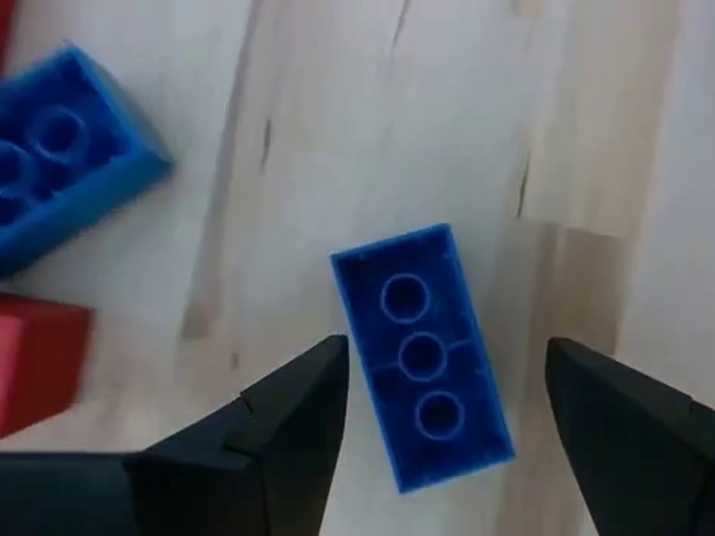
<question>If the left side of the image is trimmed away right up to the gripper, is the red block at (5, 341) removed?</question>
<answer>yes</answer>
<question>If a vertical line swept across the image from right to left, which would it hit last: the red block at (5, 341) or the blue block at (401, 280)?</question>
<answer>the red block</answer>
